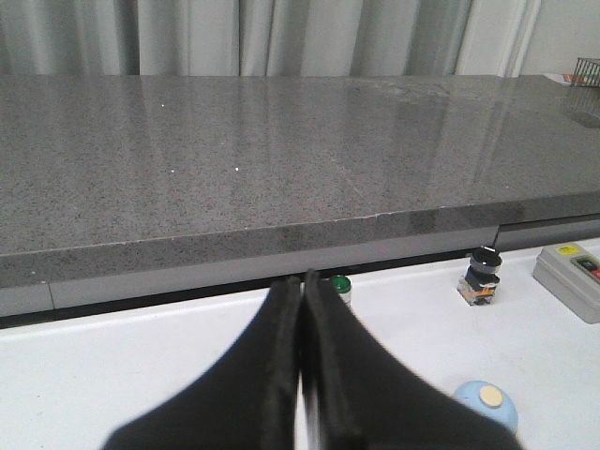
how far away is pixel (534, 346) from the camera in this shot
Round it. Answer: 21 inches
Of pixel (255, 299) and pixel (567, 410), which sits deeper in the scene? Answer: pixel (255, 299)
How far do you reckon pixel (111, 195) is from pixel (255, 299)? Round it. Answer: 8 inches
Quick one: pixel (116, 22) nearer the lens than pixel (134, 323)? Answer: no
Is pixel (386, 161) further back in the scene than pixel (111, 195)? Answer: yes
